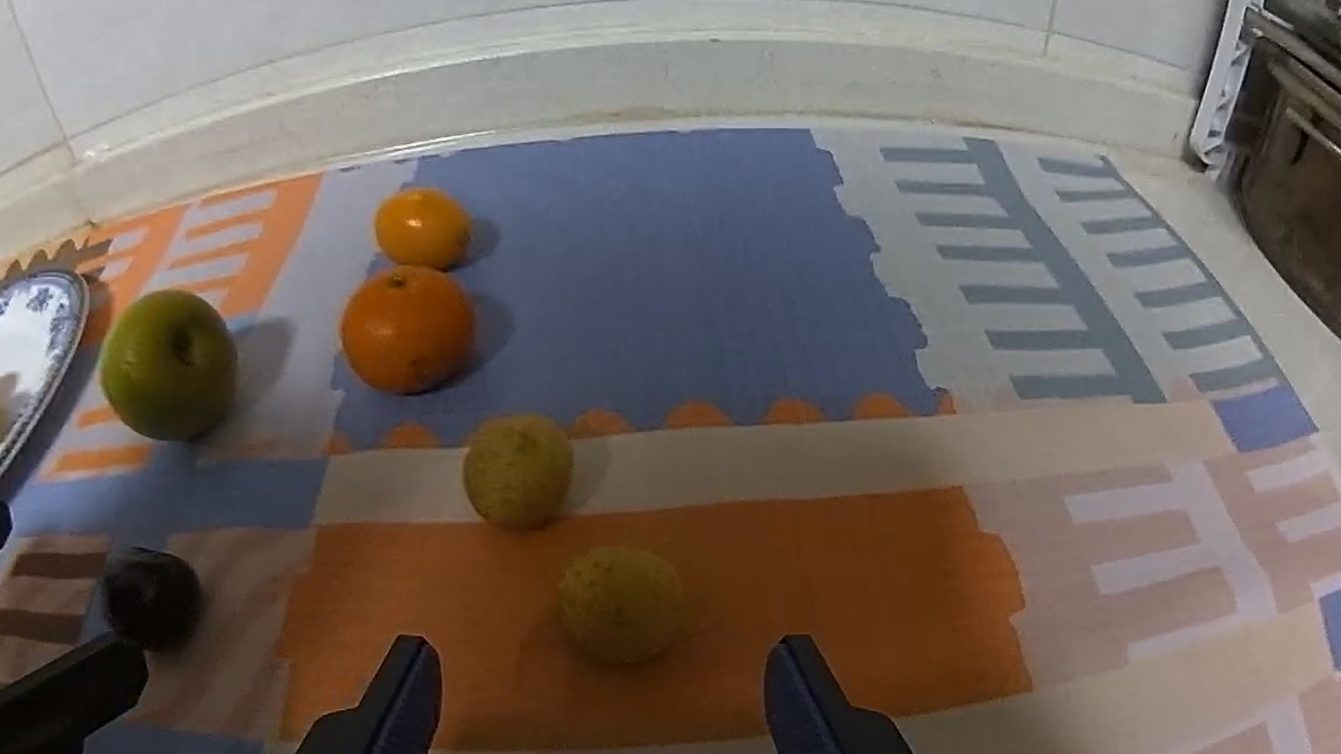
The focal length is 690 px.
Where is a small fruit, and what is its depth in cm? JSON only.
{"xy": [407, 324], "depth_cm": 19.0}
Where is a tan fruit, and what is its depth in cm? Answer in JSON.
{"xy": [620, 593], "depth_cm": 13.9}
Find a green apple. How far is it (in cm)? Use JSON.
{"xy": [170, 350], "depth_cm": 18.1}
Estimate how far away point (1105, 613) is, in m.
0.143
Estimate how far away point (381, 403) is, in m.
0.208
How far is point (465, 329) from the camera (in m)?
0.200
